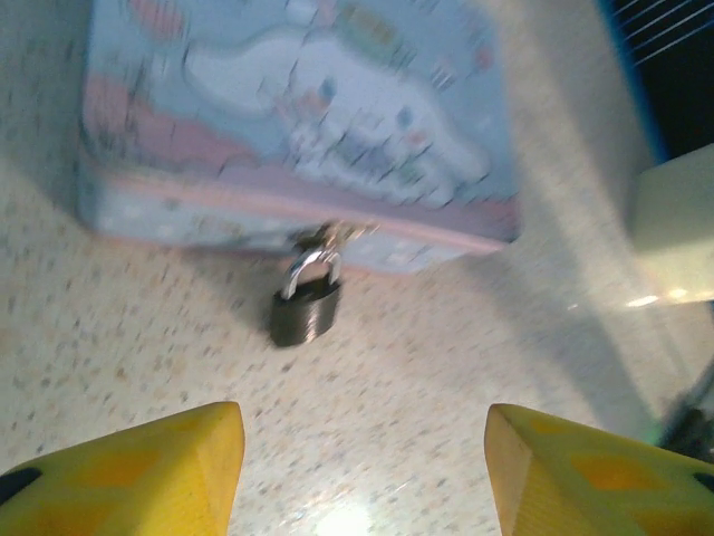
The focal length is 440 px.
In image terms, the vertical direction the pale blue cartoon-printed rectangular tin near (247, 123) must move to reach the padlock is down.
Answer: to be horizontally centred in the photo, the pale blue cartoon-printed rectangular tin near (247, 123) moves right.
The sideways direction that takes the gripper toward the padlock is left.
